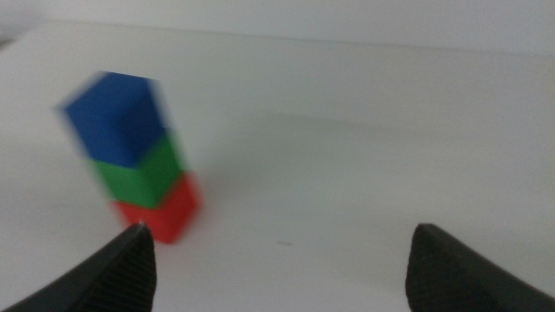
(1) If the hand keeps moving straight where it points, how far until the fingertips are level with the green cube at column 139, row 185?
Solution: 0.20 meters
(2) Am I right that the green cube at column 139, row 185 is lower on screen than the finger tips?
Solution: no
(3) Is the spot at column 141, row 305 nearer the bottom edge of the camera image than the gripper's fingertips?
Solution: yes
